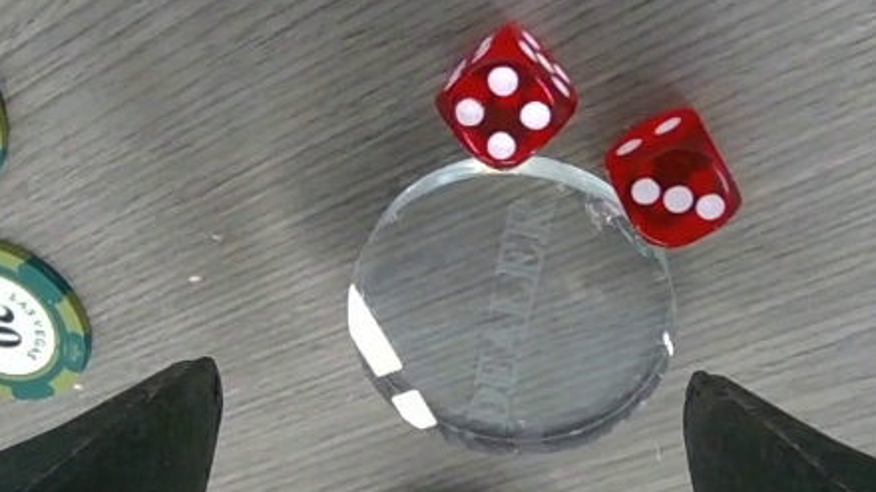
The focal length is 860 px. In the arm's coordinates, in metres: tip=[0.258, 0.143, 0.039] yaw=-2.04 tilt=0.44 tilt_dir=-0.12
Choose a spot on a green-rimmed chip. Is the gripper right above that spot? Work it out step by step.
Green-rimmed chip: pixel (2, 323)
Going straight down, the gripper lands at: (468, 321)
Gap right in the picture ≈ -0.103 m
Gap up in the picture ≈ -0.009 m
Picture right, in the arm's axes = (cos(yaw), sin(yaw)) = (cos(-2.04), sin(-2.04)) = (-0.452, -0.892)
Picture up, in the arm's axes = (-sin(yaw), cos(yaw)) = (0.892, -0.452)
Move = gap right * picture right + gap up * picture up = -0.103 * (-0.452, -0.892) + (-0.009) * (0.892, -0.452) = (0.039, 0.096) m
Target = tip + move = (0.258, 0.143) + (0.039, 0.096) = (0.297, 0.239) m
Distance to move = sqrt(0.039^2 + 0.096^2) = 0.104 m
Lined up (within 0.02 m)? 0.104 >= 0.02, so no
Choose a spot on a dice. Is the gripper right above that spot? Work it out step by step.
Dice: pixel (508, 94)
Going straight down, the gripper lands at: (468, 321)
Gap right in the picture ≈ 0.009 m
Gap up in the picture ≈ 0.049 m
Picture right, in the arm's axes = (cos(yaw), sin(yaw)) = (cos(-2.04), sin(-2.04)) = (-0.452, -0.892)
Picture up, in the arm's axes = (-sin(yaw), cos(yaw)) = (0.892, -0.452)
Move = gap right * picture right + gap up * picture up = 0.009 * (-0.452, -0.892) + 0.049 * (0.892, -0.452) = (0.040, -0.030) m
Target = tip + move = (0.258, 0.143) + (0.040, -0.030) = (0.298, 0.113) m
Distance to move = sqrt(0.040^2 + (-0.030)^2) = 0.050 m
Lined up (within 0.02 m)? 0.050 >= 0.02, so no
